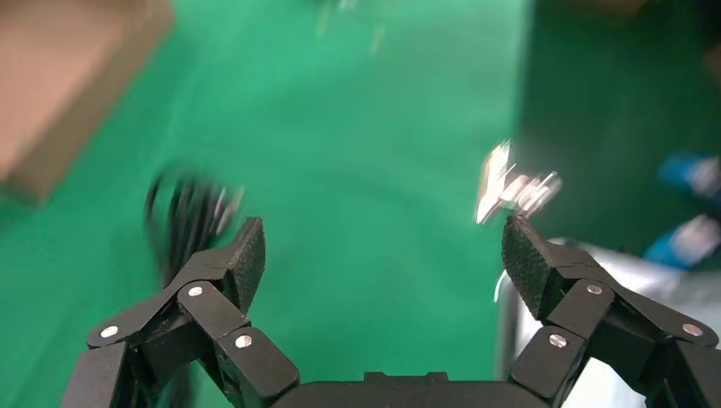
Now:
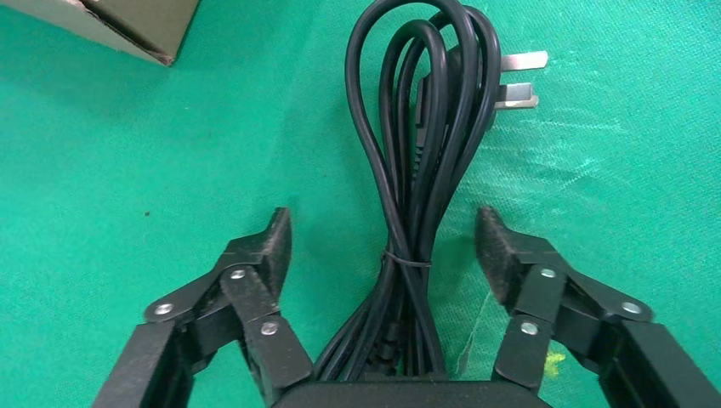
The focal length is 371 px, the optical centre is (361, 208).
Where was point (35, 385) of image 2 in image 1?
out of view
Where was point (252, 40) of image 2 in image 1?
[114, 114]
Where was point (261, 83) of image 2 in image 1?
[118, 139]
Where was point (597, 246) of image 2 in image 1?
[319, 223]
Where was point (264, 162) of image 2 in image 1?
[117, 186]
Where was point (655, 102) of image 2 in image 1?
[345, 145]
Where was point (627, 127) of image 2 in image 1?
[332, 158]
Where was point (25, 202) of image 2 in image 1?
out of view
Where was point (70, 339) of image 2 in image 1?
out of view
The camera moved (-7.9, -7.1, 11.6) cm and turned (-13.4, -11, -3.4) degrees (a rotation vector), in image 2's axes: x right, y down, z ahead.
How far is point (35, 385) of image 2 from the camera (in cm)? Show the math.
Match in image 1: out of view, so can't triangulate
Depth ~ 19.6 cm
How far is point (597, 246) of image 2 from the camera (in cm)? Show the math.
Match in image 1: (319, 223)
Lens distortion: small
With the camera's turn undone = (319, 223) rotated by (13.4, 11, 3.4) degrees = (392, 135)
Shift in x = 392 - 597 = -205 px
Pixels from centre = 392 - 361 = 31 px
Depth = (focal length * move right - pixels from centre * move ahead) / shift = (371 * (-7.9) - 31 * 11.6) / (-205) = (-2930.9 - 359.6) / (-205) = -3290.5 / (-205) = 16.1 cm
